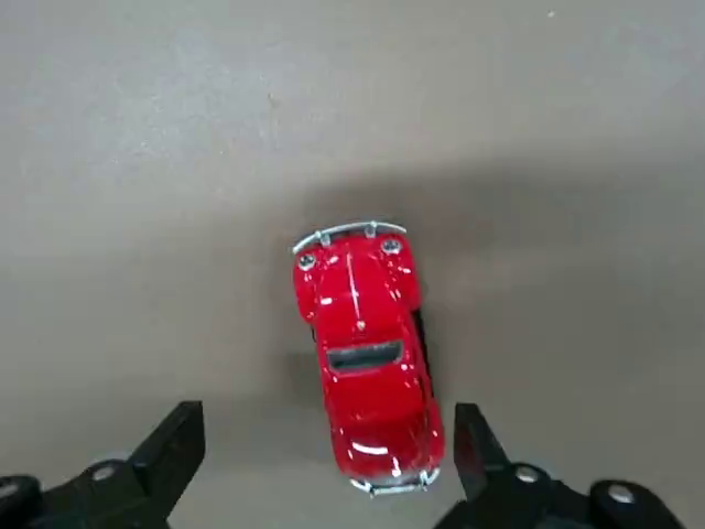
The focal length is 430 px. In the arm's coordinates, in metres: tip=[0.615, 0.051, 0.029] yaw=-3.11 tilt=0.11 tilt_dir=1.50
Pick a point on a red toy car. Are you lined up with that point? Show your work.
Red toy car: at (365, 354)
Spot straight below the gripper: (331, 409)
Error right in the picture: about 0.013 m
Error up in the picture: about 0.023 m
Picture right, in the arm's axes = (cos(yaw), sin(yaw)) = (cos(-3.11), sin(-3.11)) = (-1.000, -0.032)
Picture up, in the arm's axes = (-sin(yaw), cos(yaw)) = (0.032, -1.000)
Move = error right * picture right + error up * picture up = 0.013 * (-1.000, -0.032) + 0.023 * (0.032, -1.000) = (-0.012, -0.023) m
Goal = tip + move = (0.615, 0.051) + (-0.012, -0.023) = (0.603, 0.028) m
Length of the move = sqrt((-0.012)^2 + (-0.023)^2) = 0.026 m
Lined up (within 0.02 m)? 0.026 >= 0.02, so no
